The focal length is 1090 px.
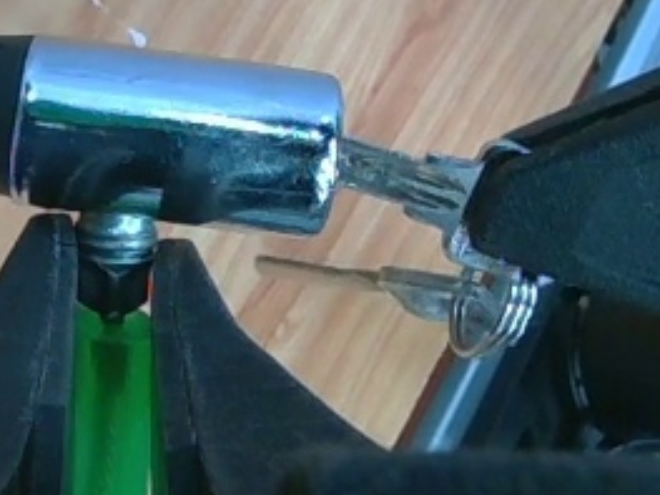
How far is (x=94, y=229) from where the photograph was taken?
0.128 m

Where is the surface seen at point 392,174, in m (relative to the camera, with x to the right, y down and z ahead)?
(0.008, -0.010, 0.149)

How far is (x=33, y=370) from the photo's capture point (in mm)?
92

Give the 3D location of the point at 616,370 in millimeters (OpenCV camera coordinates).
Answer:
(89, 38, 379)

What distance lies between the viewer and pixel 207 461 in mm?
75

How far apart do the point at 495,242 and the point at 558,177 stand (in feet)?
0.038

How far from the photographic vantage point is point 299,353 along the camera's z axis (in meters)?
0.325

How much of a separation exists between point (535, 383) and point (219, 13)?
0.547 ft

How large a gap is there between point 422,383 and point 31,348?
0.271m

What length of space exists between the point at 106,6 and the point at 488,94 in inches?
6.12

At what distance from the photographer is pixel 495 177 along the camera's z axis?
0.468 feet

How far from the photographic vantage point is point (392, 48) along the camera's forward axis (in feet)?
1.173

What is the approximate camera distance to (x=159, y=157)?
127mm

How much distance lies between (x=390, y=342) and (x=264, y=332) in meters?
0.050

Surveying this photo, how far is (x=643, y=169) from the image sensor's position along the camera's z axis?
0.454 ft

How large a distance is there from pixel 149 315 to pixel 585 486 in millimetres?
86

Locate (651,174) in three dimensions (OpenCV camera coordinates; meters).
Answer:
(0.037, -0.009, 0.139)

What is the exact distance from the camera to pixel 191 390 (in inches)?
3.58
